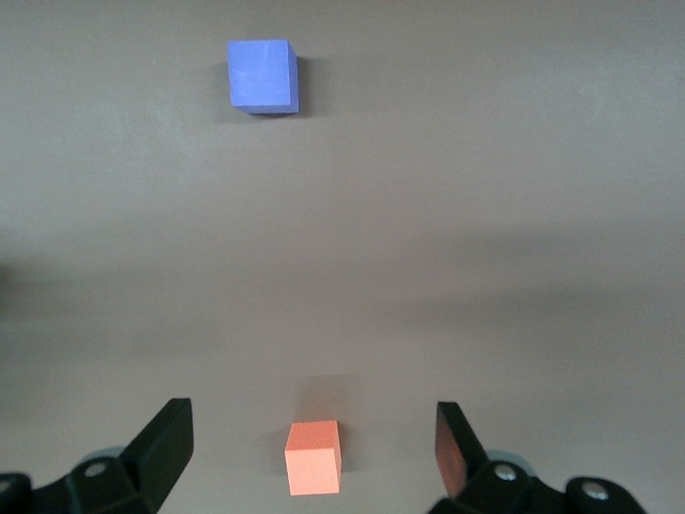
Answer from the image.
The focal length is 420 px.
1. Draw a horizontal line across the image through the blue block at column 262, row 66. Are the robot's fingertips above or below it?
below
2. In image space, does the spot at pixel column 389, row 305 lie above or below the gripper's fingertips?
above
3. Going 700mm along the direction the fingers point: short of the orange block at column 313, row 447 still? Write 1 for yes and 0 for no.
0
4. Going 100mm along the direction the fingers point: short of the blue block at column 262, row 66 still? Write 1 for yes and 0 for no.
1
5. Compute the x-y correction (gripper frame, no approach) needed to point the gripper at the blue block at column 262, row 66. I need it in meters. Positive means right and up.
-0.066, 0.216
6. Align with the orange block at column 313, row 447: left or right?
left
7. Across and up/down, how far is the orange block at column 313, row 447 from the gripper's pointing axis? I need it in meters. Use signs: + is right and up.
-0.025, -0.204
